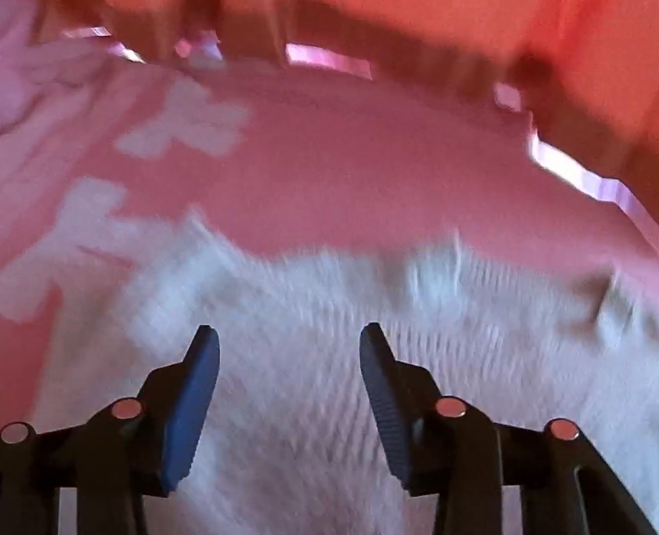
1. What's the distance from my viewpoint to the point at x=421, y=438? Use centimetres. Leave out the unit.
8
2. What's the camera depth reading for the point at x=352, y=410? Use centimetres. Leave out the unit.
16
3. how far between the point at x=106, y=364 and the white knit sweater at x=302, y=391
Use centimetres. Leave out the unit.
8
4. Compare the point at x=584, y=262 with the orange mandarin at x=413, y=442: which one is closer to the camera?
no orange mandarin in view
